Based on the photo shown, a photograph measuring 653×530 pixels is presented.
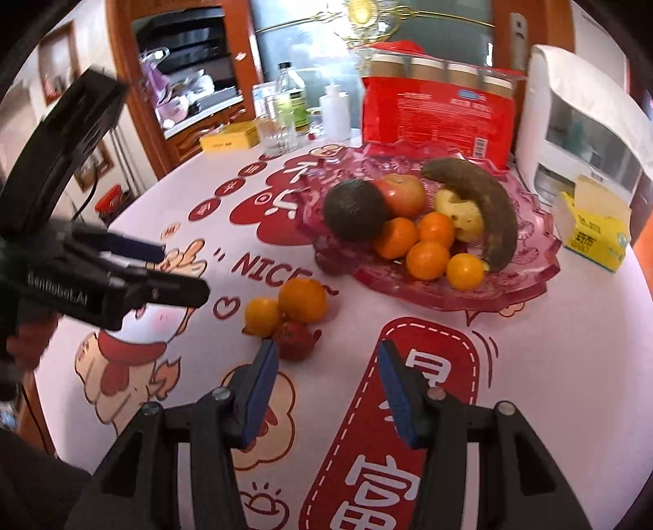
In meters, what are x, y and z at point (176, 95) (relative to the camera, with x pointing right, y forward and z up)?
(-0.939, 1.011, 1.152)

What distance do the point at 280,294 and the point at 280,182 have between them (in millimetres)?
255

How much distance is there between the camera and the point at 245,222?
32.2 cm

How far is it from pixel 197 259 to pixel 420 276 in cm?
26.2

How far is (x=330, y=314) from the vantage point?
0.221 m

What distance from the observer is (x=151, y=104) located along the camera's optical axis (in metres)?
0.771

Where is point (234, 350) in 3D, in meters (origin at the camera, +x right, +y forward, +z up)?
(-0.083, 0.206, -0.063)

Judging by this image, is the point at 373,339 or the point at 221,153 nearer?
the point at 373,339

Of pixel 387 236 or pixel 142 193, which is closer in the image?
pixel 387 236

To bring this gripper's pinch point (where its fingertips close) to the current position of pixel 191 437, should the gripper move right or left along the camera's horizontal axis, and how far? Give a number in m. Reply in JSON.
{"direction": "left", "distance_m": 0.039}

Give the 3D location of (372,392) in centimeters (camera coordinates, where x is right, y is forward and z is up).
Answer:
(3.4, 17.3, -8.5)

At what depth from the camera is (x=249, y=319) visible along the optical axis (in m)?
0.198

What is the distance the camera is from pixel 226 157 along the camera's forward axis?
1.670 ft

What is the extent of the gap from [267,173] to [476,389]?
440 mm

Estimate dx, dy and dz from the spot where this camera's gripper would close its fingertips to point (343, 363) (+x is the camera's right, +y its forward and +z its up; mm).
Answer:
(12, 62, -29)

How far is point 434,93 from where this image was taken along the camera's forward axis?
0.950ft

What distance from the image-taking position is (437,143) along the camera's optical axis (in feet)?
1.160

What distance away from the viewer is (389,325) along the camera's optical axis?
208 millimetres

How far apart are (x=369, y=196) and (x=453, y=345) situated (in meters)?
0.142

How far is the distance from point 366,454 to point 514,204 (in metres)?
0.301

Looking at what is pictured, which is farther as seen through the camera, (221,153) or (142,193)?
(142,193)

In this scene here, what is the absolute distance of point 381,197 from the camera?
19.5 centimetres

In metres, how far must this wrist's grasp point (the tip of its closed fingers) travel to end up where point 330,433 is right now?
0.080

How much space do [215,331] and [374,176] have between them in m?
0.262

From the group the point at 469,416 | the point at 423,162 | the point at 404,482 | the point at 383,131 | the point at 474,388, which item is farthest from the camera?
the point at 383,131

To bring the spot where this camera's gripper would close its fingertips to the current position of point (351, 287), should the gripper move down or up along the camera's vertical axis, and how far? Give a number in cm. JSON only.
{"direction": "up", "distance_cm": 3.0}

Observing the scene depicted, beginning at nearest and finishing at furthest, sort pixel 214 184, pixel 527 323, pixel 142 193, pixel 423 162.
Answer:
pixel 527 323, pixel 423 162, pixel 214 184, pixel 142 193
